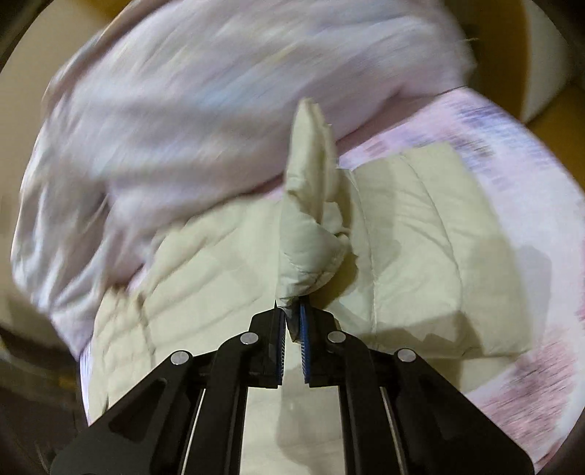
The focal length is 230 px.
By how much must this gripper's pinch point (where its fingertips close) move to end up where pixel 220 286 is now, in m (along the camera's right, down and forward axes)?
(-0.073, 0.012, 0.090)

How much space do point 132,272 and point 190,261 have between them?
0.727 ft

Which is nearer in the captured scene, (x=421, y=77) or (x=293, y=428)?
(x=293, y=428)

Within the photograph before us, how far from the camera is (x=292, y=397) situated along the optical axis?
0.14 metres

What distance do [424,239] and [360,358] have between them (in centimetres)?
9.4

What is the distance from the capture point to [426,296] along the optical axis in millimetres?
111

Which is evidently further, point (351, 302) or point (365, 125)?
point (365, 125)

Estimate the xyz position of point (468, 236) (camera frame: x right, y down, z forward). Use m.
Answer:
(0.116, -0.002, 0.115)

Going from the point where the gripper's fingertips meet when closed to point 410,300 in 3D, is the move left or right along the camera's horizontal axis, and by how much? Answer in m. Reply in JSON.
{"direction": "right", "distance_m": 0.067}

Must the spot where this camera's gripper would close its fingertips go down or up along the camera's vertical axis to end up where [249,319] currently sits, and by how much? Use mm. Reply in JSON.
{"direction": "down", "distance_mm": 36}

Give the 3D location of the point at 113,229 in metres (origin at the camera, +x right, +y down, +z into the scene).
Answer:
(-0.307, -0.016, 0.302)

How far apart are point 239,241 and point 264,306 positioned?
0.253 ft

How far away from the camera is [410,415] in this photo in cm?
4.2

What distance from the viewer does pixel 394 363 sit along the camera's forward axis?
6.2 centimetres

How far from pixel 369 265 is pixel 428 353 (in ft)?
0.22

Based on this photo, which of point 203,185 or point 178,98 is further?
point 203,185

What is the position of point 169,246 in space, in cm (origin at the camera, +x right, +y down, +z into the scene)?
(-15.2, 1.0, 25.4)

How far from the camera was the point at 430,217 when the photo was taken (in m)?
0.13

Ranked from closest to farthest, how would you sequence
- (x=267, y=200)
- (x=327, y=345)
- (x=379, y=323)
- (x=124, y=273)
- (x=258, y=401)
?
(x=327, y=345) < (x=379, y=323) < (x=258, y=401) < (x=267, y=200) < (x=124, y=273)

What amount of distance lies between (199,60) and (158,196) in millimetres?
167

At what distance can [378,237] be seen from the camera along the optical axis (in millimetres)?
134

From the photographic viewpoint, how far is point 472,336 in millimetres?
96

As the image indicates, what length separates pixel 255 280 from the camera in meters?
0.20

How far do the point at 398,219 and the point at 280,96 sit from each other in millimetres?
148

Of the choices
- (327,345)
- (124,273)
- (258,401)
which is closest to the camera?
(327,345)

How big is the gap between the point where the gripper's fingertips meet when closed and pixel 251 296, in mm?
82

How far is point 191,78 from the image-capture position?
156 mm
